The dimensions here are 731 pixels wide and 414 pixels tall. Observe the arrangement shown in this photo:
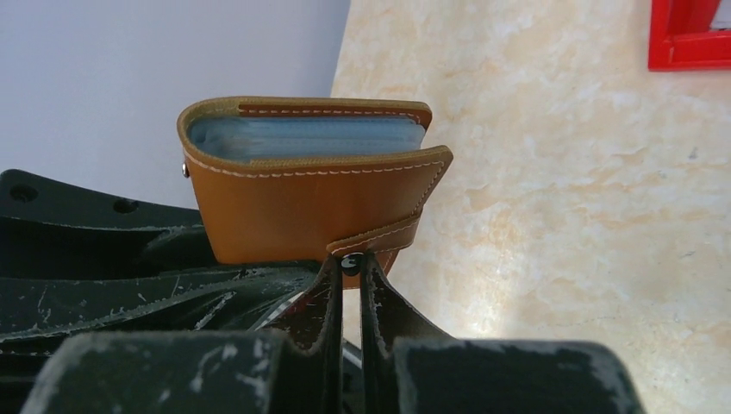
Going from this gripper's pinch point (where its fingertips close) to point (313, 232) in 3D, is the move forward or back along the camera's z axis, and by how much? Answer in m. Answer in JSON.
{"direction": "back", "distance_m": 0.025}

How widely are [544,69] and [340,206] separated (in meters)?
0.37

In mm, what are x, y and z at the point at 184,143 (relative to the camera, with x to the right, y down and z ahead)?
(-45, -16, 92)

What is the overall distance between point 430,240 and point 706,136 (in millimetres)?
276

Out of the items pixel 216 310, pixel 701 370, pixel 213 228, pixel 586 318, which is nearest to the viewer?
pixel 213 228

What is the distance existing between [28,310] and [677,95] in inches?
17.25

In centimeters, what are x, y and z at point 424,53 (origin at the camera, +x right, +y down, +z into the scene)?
(8.1, -21.5, 51.1)

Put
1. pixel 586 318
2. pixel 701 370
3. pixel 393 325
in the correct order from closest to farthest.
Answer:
pixel 393 325
pixel 701 370
pixel 586 318

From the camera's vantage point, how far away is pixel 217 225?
4.66 inches

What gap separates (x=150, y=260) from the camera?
0.16 meters

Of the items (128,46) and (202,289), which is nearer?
(202,289)

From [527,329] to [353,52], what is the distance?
0.49 metres

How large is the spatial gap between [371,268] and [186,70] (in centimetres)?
54.3

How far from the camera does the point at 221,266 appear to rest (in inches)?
5.71

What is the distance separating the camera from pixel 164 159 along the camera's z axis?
546 millimetres

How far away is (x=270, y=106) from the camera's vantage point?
103mm

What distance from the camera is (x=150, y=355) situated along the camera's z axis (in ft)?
0.11

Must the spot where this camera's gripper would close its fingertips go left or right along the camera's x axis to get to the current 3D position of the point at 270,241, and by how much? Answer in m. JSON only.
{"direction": "left", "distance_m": 0.028}

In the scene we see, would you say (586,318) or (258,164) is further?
(586,318)

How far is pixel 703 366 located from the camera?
28.0cm

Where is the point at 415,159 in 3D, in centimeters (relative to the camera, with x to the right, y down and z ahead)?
(1.4, -1.4, 10.3)

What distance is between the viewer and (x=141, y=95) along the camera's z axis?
0.51 meters

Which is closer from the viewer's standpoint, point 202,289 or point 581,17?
point 202,289

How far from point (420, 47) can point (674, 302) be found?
0.41 metres

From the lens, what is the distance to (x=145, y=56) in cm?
50.4

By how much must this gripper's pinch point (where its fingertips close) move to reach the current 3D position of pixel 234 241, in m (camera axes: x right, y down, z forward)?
(-0.040, -0.010, -0.023)

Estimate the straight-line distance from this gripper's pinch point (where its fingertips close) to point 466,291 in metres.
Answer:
0.31
